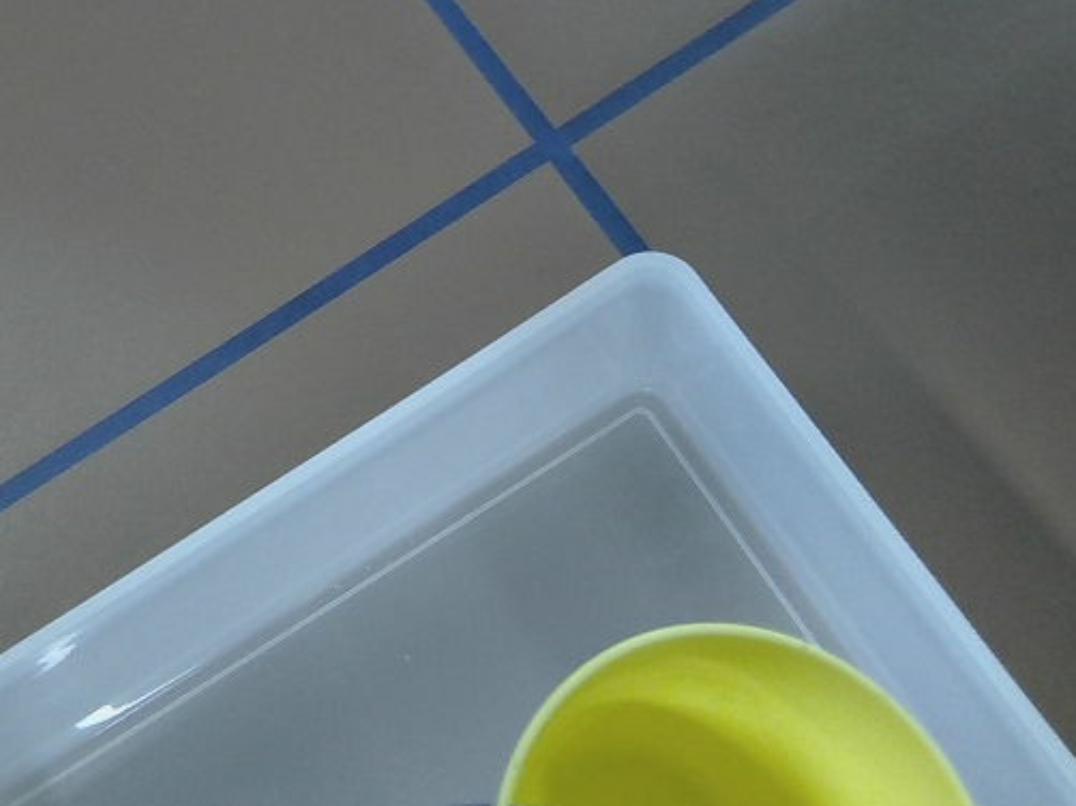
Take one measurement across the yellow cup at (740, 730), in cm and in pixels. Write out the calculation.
Physical size ≈ 8.0 cm
Endpoints: (526, 730), (922, 730)
Size in pixels = 922 - 526 = 396 px
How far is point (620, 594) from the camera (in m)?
0.334
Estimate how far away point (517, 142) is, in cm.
39.8
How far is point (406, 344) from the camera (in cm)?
38.0
